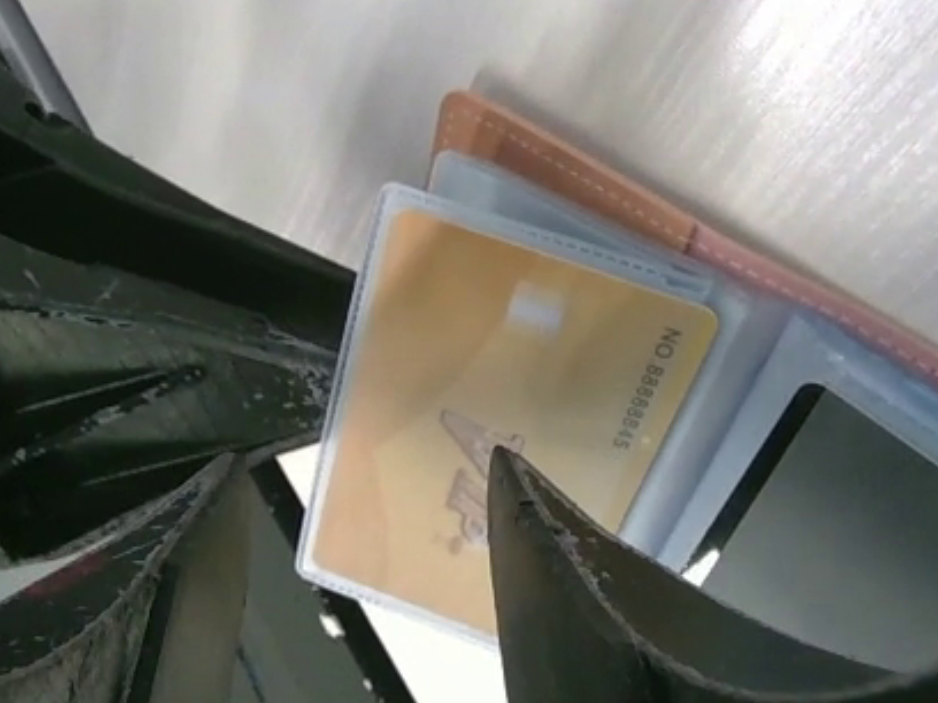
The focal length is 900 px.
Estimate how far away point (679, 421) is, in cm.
14.5
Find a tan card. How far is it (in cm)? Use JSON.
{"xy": [488, 341], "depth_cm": 14.9}
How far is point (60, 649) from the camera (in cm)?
7.1
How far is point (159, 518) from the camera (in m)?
0.111
